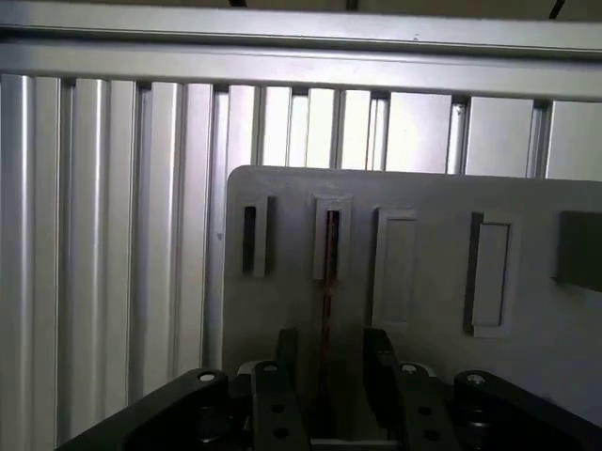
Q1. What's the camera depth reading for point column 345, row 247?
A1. It's roughly 175 millimetres from the lens.

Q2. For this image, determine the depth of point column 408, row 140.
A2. The camera is 182 millimetres from point column 408, row 140.

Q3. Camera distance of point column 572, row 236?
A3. It's 163 millimetres away.

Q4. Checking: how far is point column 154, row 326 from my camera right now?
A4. Its depth is about 195 millimetres.

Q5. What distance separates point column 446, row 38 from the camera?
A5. 178 millimetres or so.

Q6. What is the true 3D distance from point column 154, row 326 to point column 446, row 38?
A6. Estimated: 207 millimetres.

